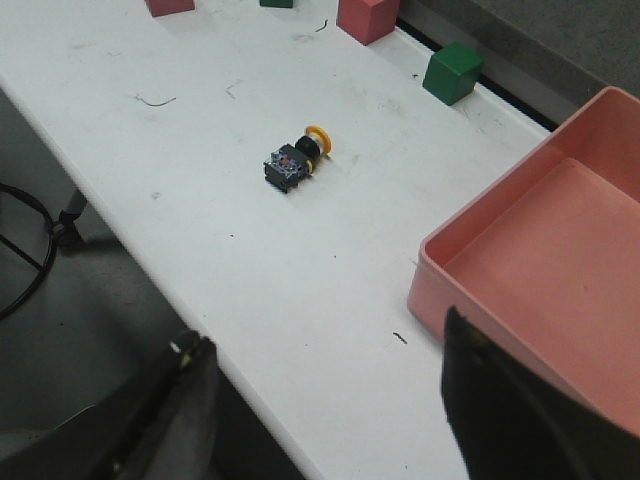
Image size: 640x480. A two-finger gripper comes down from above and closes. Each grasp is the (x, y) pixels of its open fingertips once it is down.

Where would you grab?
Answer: [[267, 184], [333, 150]]

